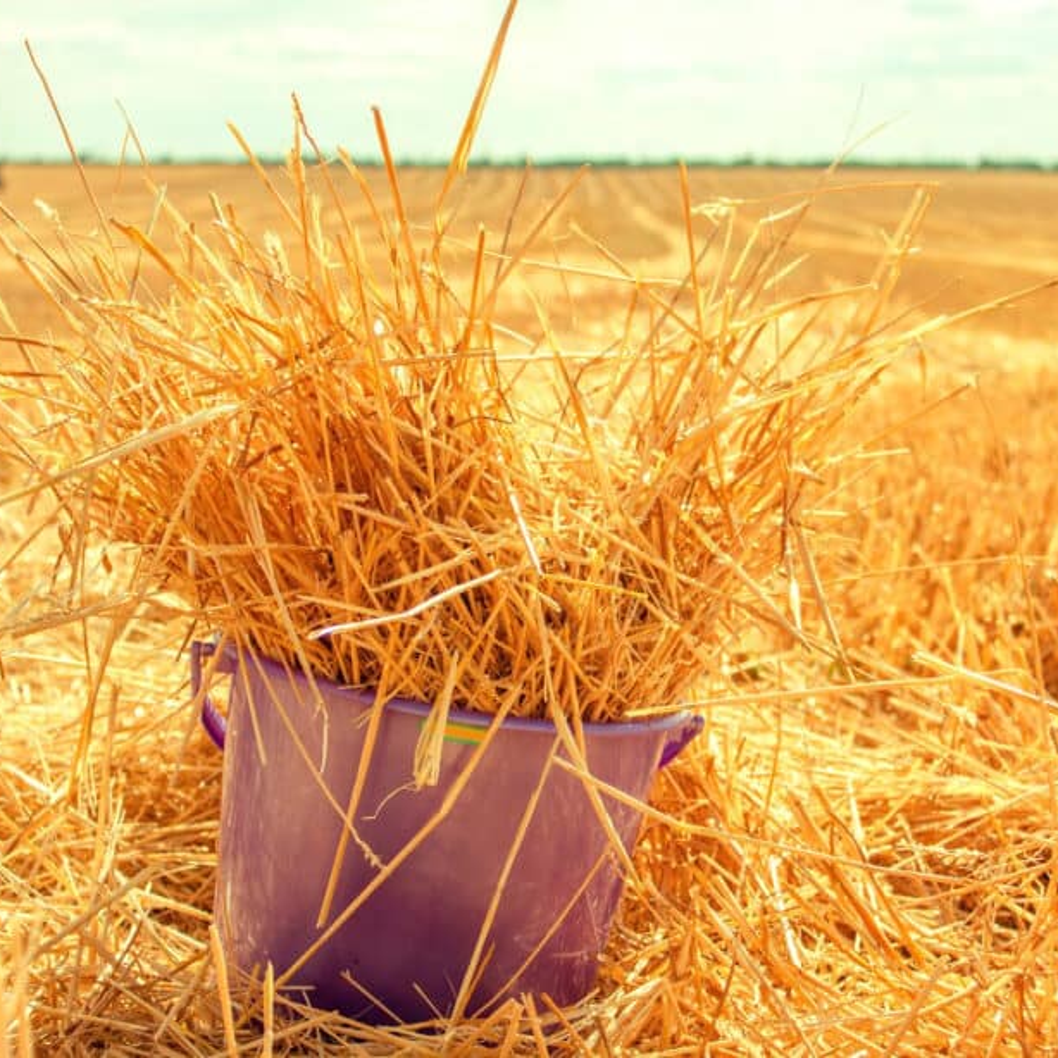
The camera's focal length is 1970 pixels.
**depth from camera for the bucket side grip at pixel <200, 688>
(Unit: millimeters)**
Depth: 1265 millimeters.

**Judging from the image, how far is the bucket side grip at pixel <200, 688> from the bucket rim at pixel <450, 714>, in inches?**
7.7 inches or so.

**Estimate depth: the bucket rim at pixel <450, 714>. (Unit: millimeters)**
About 1169 millimeters.

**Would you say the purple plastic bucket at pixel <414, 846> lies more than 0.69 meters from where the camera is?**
yes

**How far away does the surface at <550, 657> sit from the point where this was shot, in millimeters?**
Looks like 1176 millimeters.

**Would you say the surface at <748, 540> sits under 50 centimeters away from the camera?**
no

